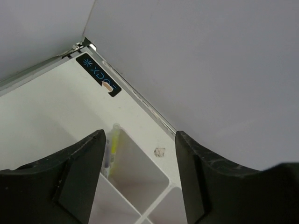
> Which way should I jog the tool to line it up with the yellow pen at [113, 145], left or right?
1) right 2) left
2) left
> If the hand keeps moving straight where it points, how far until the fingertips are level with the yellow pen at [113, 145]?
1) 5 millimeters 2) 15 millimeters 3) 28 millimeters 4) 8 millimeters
3) 28 millimeters
